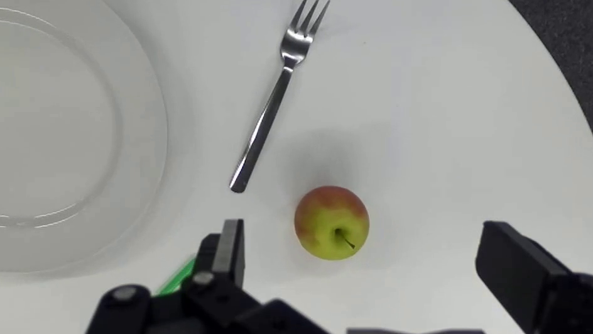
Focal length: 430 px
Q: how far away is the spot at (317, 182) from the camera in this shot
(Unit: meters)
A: Depth: 0.423 m.
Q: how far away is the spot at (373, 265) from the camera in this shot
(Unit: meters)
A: Depth: 0.464 m.
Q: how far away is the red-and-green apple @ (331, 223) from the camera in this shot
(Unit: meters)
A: Depth: 0.369 m.
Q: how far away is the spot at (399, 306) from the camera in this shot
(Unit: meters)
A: Depth: 0.487 m.
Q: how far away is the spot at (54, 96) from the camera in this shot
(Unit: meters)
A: Depth: 0.345 m.
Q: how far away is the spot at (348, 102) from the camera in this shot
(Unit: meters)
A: Depth: 0.407 m.
